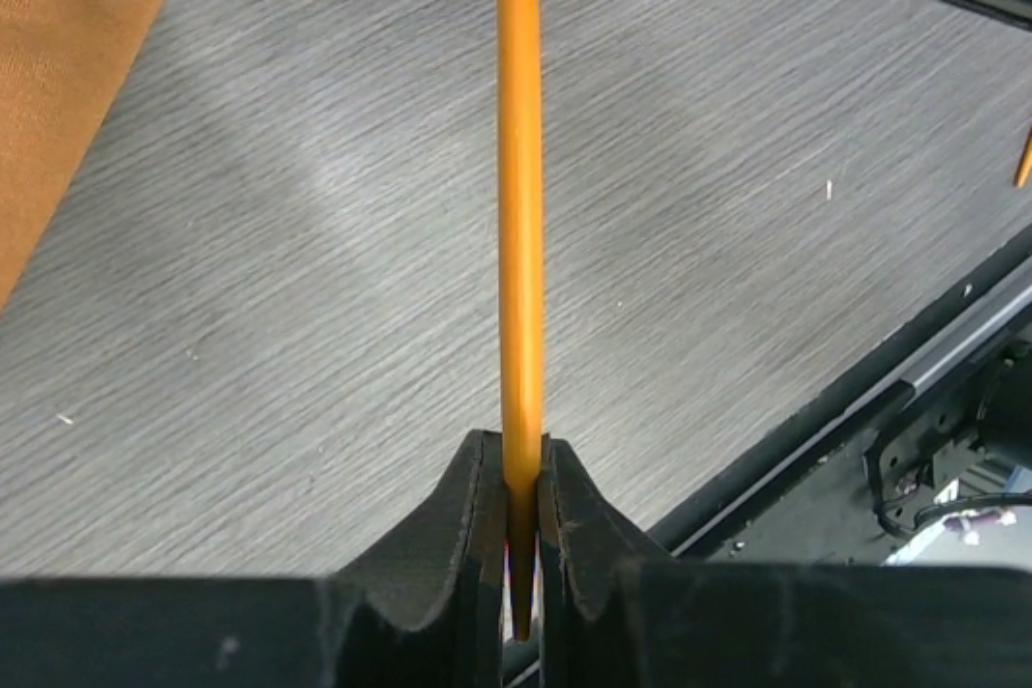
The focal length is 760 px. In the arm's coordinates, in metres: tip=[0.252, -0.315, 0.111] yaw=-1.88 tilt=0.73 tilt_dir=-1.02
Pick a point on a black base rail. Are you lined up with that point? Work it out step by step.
Black base rail: at (998, 389)
Where the gripper would land if lowered vertically: (357, 319)
Gap right in the image ≈ 0.348 m
Gap up in the image ≈ -0.088 m
Image right, in the arm's axes = (cos(yaw), sin(yaw)) = (cos(-1.88), sin(-1.88)) = (-0.304, -0.953)
Image up, in the arm's axes = (-sin(yaw), cos(yaw)) = (0.953, -0.304)
Move = gap right × image right + gap up × image up = 0.348 × (-0.304, -0.953) + (-0.088) × (0.953, -0.304) = (-0.190, -0.305) m
New position = tip + move = (0.252, -0.315) + (-0.190, -0.305) = (0.062, -0.620) m
Length of the move = √((-0.190)² + (-0.305)²) = 0.359 m
Lined up (within 0.02 m)? 0.359 ≥ 0.02, so no
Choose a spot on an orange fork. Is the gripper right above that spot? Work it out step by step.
Orange fork: at (518, 178)
Where the gripper would land if lowered vertically: (357, 319)
Gap right in the image ≈ -0.014 m (measured parallel to the ground, though from here the point appears right of the landing spot)
Gap up in the image ≈ 0.055 m
Image right, in the arm's axes = (cos(yaw), sin(yaw)) = (cos(-1.88), sin(-1.88)) = (-0.304, -0.953)
Image up, in the arm's axes = (-sin(yaw), cos(yaw)) = (0.953, -0.304)
Move = gap right × image right + gap up × image up = -0.014 × (-0.304, -0.953) + 0.055 × (0.953, -0.304) = (0.057, -0.003) m
New position = tip + move = (0.252, -0.315) + (0.057, -0.003) = (0.309, -0.318) m
Length of the move = √(0.057² + (-0.003)²) = 0.057 m
Lined up (within 0.02 m)? 0.057 ≥ 0.02, so no
